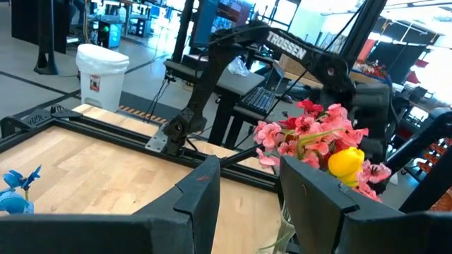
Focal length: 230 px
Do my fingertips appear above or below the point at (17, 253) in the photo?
above

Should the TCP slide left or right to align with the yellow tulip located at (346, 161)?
right

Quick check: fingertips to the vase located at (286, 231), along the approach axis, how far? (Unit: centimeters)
25.3 centimeters

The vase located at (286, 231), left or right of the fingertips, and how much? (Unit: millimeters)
103 millimeters right

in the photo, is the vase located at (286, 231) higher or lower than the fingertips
lower

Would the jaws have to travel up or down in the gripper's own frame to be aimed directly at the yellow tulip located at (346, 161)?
down

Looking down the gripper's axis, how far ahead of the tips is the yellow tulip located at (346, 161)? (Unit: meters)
0.141 meters

